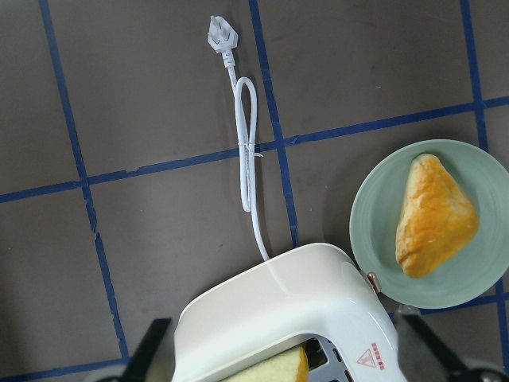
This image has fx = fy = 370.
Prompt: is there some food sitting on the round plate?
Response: yes, there is

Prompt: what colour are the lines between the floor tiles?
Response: the lines between the tiles are dark blue.

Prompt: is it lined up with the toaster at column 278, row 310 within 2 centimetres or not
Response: No.

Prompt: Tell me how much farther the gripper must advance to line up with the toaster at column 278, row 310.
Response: Approximately 15 centimetres.

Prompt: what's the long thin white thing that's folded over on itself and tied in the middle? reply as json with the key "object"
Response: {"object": "power cord"}

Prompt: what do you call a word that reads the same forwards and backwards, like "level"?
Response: it's called a palindrome.

